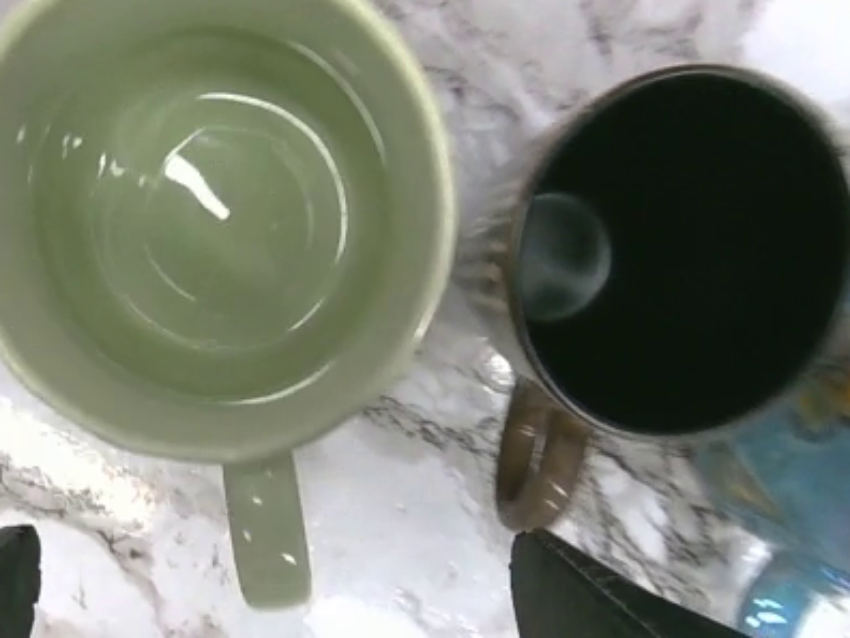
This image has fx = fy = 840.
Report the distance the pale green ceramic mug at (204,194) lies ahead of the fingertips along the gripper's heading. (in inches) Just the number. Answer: 4.3
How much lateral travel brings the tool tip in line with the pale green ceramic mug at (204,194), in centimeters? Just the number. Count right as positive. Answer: -2.1
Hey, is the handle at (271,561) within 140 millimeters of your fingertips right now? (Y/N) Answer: Y
